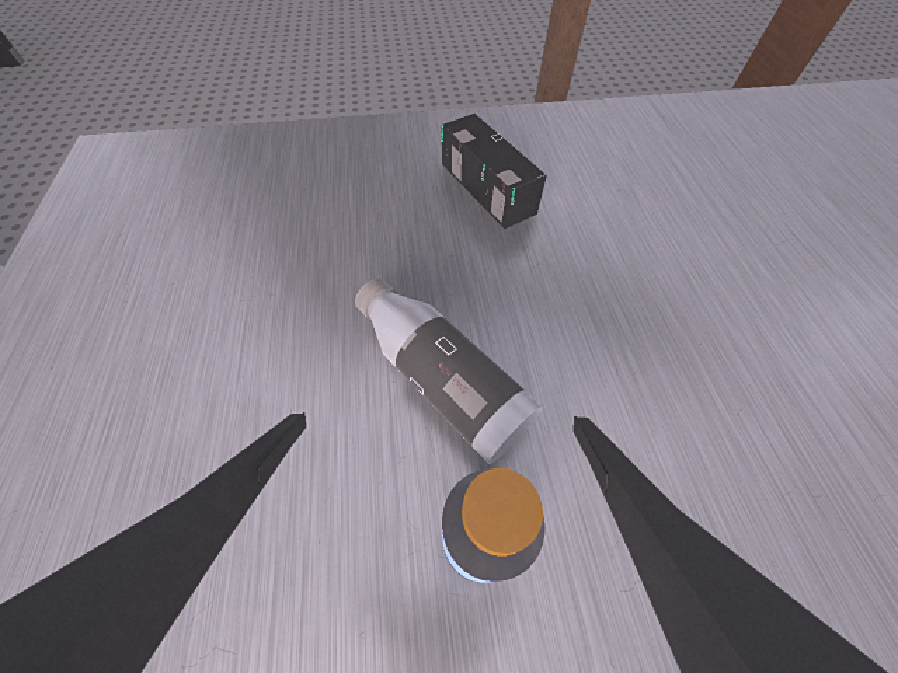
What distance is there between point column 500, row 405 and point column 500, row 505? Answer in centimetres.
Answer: 9 centimetres
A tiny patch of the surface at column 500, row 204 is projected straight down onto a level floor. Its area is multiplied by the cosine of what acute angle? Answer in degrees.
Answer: 90 deg
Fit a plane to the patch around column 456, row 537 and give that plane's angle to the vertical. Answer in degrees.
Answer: 24 deg
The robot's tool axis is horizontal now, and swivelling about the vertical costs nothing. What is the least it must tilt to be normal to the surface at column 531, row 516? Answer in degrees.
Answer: 90 deg
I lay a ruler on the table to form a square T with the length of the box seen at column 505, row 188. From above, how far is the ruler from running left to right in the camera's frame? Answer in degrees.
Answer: 33 deg
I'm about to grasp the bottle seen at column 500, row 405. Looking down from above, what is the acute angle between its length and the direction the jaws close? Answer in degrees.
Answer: 46 deg
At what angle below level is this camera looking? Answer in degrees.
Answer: 58 deg
